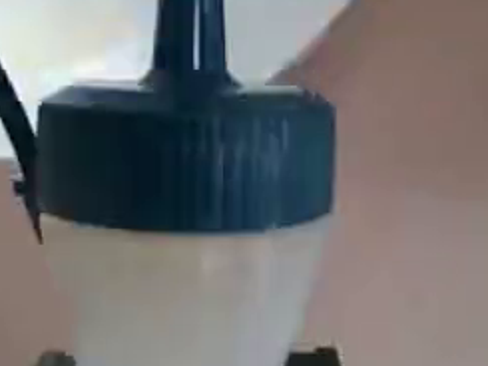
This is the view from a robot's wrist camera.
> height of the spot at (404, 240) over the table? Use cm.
Around 0.0 cm
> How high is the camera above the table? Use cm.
Around 17.9 cm
